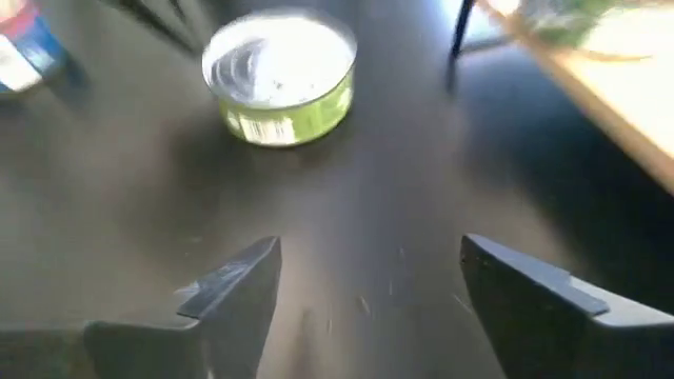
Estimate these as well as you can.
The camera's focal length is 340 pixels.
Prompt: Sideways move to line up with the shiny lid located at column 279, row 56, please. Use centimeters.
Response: left: 4.8

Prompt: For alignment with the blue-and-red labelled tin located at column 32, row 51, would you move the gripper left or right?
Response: left

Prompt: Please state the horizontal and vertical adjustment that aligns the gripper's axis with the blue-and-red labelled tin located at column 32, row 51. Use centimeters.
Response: left: 22.1; up: 6.4

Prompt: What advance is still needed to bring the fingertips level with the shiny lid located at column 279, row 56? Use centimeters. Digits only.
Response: 11.8

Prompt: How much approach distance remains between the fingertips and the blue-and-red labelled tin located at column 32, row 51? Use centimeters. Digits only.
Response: 15.1

